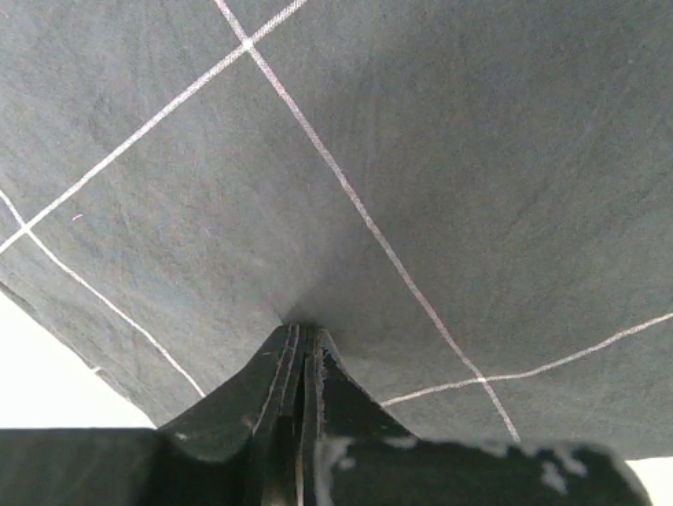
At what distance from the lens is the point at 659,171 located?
103 mm

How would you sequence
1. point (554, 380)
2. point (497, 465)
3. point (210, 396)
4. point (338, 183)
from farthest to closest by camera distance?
point (554, 380)
point (338, 183)
point (210, 396)
point (497, 465)

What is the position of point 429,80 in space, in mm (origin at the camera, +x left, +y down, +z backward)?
(-17, -32, -103)

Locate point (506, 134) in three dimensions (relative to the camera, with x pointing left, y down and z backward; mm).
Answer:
(-32, -23, -106)

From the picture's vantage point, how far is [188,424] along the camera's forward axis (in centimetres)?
7.8

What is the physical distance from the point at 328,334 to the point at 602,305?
0.068 meters

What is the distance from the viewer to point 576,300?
0.126 m

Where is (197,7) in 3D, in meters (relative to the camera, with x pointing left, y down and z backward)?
(0.027, -0.047, -0.105)

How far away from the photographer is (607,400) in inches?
5.55

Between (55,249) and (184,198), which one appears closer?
(184,198)

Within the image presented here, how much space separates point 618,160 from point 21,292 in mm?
172

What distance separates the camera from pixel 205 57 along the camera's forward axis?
11.0cm

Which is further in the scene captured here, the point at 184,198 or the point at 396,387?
the point at 396,387

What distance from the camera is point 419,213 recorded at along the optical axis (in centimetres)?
12.1

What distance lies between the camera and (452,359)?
14.5cm

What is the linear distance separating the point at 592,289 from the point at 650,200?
0.97 inches

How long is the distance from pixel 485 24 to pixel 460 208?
0.037 meters

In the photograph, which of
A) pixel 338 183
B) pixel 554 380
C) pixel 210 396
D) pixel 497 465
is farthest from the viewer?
pixel 554 380

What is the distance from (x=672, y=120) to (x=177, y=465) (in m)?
0.100

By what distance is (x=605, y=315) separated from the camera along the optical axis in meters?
0.126

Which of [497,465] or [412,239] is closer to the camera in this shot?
[497,465]

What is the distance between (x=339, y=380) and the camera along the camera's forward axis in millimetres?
100
